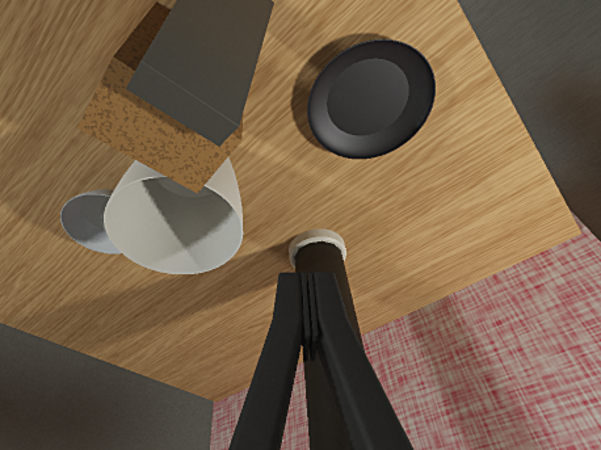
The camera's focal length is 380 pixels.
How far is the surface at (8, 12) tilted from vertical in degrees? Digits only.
90

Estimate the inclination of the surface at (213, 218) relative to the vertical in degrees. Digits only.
11

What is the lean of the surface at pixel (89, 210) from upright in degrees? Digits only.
89

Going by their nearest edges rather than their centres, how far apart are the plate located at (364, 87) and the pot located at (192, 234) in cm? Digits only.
10.4

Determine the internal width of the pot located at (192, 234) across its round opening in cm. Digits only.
14.2

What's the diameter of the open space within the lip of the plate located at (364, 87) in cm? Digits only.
14.2

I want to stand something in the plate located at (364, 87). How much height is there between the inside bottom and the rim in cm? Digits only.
1.6

